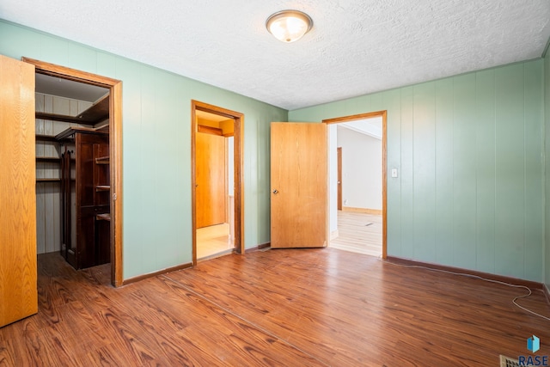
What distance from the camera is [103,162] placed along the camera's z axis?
3230mm

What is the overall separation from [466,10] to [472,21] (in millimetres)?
177

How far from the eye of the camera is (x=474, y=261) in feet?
9.61

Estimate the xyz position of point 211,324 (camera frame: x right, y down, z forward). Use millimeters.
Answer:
(-492, 1098, 1953)

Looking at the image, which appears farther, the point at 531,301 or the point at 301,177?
the point at 301,177

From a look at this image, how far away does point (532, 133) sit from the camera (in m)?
2.62

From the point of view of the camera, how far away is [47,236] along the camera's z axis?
150 inches

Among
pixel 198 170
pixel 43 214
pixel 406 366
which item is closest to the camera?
pixel 406 366

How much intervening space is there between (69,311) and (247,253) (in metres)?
2.21

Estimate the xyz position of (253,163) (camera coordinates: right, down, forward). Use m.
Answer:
(-0.36, -0.32, 4.06)

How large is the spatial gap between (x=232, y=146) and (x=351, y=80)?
360 cm

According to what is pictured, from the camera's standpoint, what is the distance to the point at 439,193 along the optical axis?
316cm

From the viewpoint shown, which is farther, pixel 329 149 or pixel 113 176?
pixel 329 149

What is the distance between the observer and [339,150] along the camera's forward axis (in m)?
8.73

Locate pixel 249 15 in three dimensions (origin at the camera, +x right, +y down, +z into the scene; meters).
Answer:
(-0.20, -1.30, 1.94)

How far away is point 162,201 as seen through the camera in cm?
294

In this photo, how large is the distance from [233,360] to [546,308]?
2684 mm

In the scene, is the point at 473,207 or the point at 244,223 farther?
the point at 244,223

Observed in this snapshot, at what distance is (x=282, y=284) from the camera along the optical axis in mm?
2697

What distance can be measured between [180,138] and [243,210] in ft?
4.68

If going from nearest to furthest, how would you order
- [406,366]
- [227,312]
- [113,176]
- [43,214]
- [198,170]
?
[406,366] < [227,312] < [113,176] < [43,214] < [198,170]

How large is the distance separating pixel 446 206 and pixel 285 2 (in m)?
2.91

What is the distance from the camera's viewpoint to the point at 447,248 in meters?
3.10
